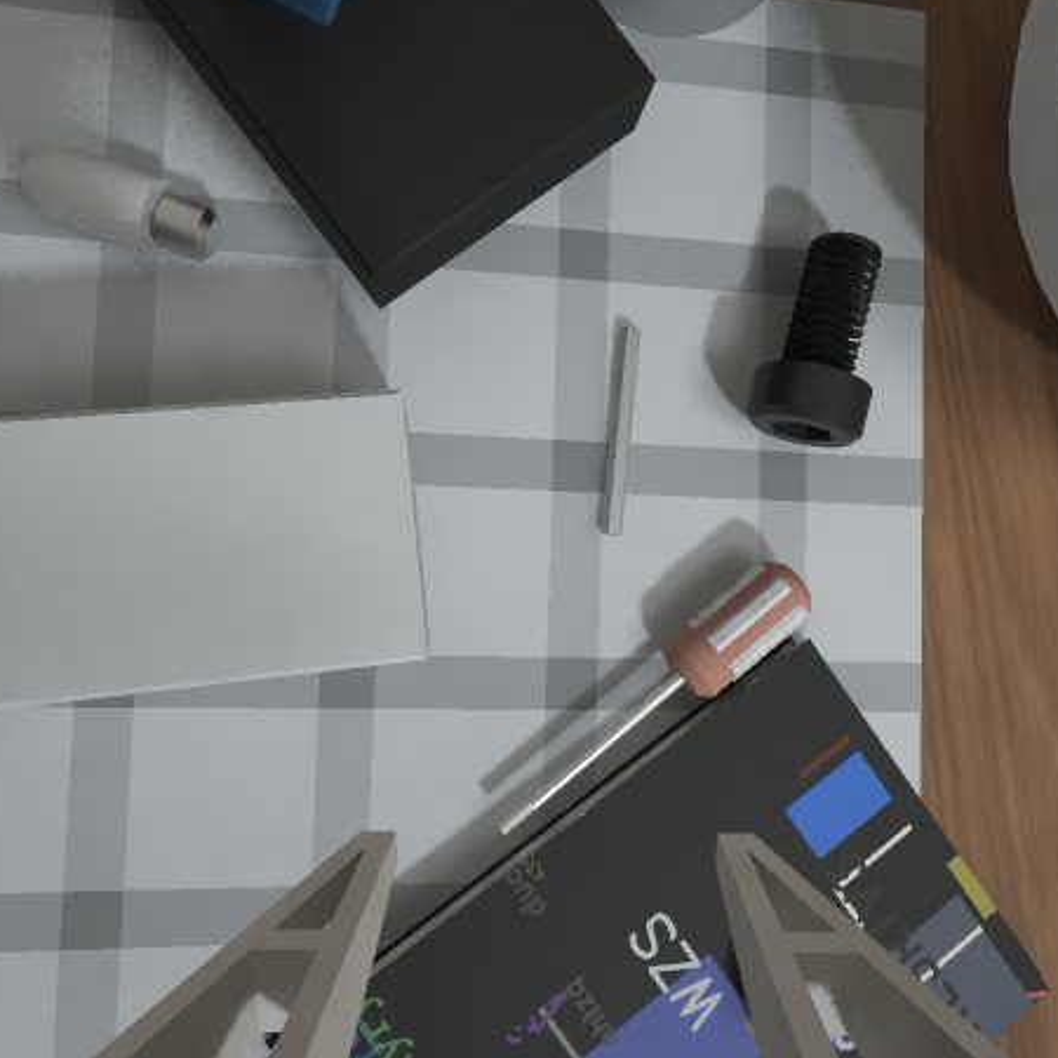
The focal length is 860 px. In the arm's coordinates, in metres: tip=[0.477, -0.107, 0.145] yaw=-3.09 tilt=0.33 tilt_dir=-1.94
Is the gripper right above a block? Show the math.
Block: pixel (132, 551)
Going straight down, the gripper lands at: (491, 696)
Gap right in the image ≈ -0.074 m
Gap up in the image ≈ 0.037 m
Image right, in the arm's axes = (cos(yaw), sin(yaw)) = (cos(-3.09), sin(-3.09)) = (-0.999, -0.052)
Image up, in the arm's axes = (-sin(yaw), cos(yaw)) = (0.052, -0.999)
Move = gap right × image right + gap up × image up = -0.074 × (-0.999, -0.052) + 0.037 × (0.052, -0.999) = (0.076, -0.033) m
Target = tip + move = (0.477, -0.107) + (0.076, -0.033) = (0.553, -0.140) m
Length of the move = √(0.076² + (-0.033)²) = 0.083 m
Lined up (within 0.02 m)? 0.083 ≥ 0.02, so no
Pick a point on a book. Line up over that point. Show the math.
Book: pixel (643, 925)
Going straight down, the gripper lands at: (491, 696)
Gap right in the image ≈ 0.038 m
Gap up in the image ≈ -0.056 m
Image right, in the arm's axes = (cos(yaw), sin(yaw)) = (cos(-3.09), sin(-3.09)) = (-0.999, -0.052)
Image up, in the arm's axes = (-sin(yaw), cos(yaw)) = (0.052, -0.999)
Move = gap right × image right + gap up × image up = 0.038 × (-0.999, -0.052) + (-0.056) × (0.052, -0.999) = (-0.041, 0.054) m
Target = tip + move = (0.477, -0.107) + (-0.041, 0.054) = (0.436, -0.053) m
Length of the move = √((-0.041)² + 0.054²) = 0.068 m
Lined up before the move (within 0.02 m)? 0.068 ≥ 0.02, so no
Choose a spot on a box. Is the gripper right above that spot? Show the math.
Box: pixel (412, 99)
Going straight down, the gripper lands at: (491, 696)
Gap right in the image ≈ -0.022 m
Gap up in the image ≈ 0.146 m
Image right, in the arm's axes = (cos(yaw), sin(yaw)) = (cos(-3.09), sin(-3.09)) = (-0.999, -0.052)
Image up, in the arm's axes = (-sin(yaw), cos(yaw)) = (0.052, -0.999)
Move = gap right × image right + gap up × image up = -0.022 × (-0.999, -0.052) + 0.146 × (0.052, -0.999) = (0.030, -0.145) m
Target = tip + move = (0.477, -0.107) + (0.030, -0.145) = (0.507, -0.252) m
Length of the move = √(0.030² + (-0.145)²) = 0.148 m
Lined up (within 0.02 m)? 0.148 ≥ 0.02, so no
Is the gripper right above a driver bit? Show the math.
Driver bit: pixel (621, 431)
Going straight down, the gripper lands at: (491, 696)
Gap right in the image ≈ 0.034 m
Gap up in the image ≈ 0.071 m
Image right, in the arm's axes = (cos(yaw), sin(yaw)) = (cos(-3.09), sin(-3.09)) = (-0.999, -0.052)
Image up, in the arm's axes = (-sin(yaw), cos(yaw)) = (0.052, -0.999)
Move = gap right × image right + gap up × image up = 0.034 × (-0.999, -0.052) + 0.071 × (0.052, -0.999) = (-0.030, -0.073) m
Target = tip + move = (0.477, -0.107) + (-0.030, -0.073) = (0.447, -0.180) m
Length of the move = √((-0.030)² + (-0.073)²) = 0.079 m
Lined up (within 0.02 m)? 0.079 ≥ 0.02, so no
